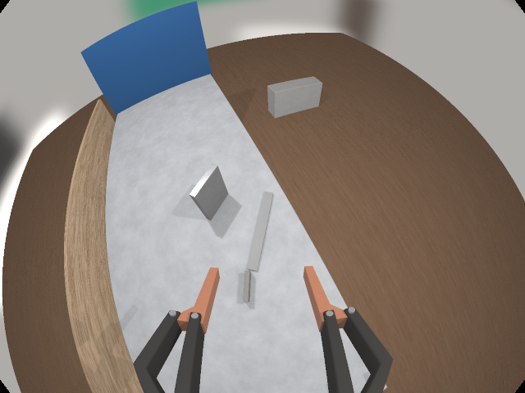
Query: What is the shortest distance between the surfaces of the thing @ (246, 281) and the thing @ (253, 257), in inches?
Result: 0.3 inches
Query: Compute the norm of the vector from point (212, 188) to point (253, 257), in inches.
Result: 8.7 inches
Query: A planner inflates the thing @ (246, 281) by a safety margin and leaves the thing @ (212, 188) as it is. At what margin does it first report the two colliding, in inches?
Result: 7.6 inches
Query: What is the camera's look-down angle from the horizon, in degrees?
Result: 61 deg
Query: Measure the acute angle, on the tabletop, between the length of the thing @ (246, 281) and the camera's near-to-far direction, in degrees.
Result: 7 deg
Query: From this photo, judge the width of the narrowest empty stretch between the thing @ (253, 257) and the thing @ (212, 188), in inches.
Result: 4.5 inches
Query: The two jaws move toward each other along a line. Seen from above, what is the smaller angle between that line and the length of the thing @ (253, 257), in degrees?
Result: 78 deg
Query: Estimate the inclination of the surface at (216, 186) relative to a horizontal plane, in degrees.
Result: 90 deg
